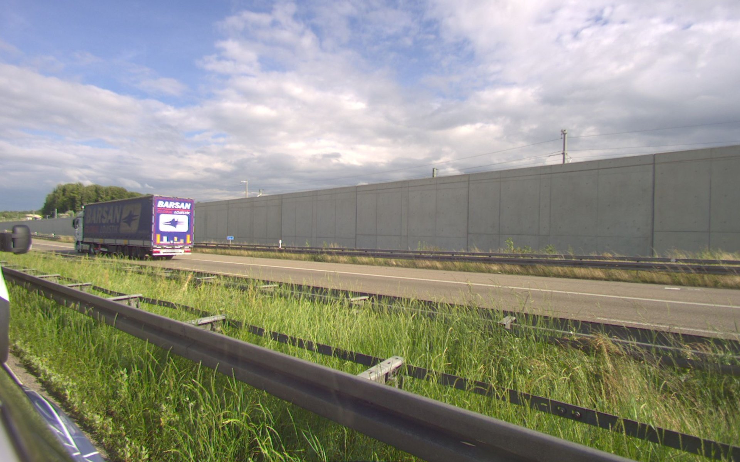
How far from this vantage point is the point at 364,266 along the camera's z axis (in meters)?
22.1

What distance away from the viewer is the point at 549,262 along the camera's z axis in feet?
55.6

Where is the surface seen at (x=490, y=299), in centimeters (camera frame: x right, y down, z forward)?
(326, 175, 991)

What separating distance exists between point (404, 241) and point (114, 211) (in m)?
21.1

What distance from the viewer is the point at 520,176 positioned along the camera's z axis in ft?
77.7

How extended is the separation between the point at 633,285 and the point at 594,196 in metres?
9.01

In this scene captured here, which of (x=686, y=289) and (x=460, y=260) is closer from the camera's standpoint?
(x=686, y=289)

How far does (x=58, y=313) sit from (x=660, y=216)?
23.7 meters

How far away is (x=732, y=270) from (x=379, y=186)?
843 inches

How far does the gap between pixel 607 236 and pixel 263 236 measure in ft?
102

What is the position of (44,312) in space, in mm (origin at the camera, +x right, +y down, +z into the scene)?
(-4868, 1219, 5851)

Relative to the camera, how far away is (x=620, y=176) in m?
20.3

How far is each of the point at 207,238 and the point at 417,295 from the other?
56.4 feet

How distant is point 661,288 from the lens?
12500mm

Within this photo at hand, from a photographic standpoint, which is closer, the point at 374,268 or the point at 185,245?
the point at 374,268

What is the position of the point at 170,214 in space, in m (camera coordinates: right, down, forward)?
(-10.99, -0.84, 21.85)

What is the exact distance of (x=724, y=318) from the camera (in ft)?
25.2

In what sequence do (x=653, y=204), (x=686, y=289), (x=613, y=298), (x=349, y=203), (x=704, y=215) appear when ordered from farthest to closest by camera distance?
(x=349, y=203) → (x=653, y=204) → (x=704, y=215) → (x=686, y=289) → (x=613, y=298)

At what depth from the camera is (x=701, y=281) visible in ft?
44.2

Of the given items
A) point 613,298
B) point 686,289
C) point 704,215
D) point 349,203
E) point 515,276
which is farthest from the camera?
point 349,203

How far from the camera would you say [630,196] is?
20067 millimetres

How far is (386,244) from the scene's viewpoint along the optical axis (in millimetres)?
30178

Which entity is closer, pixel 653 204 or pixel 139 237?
pixel 653 204
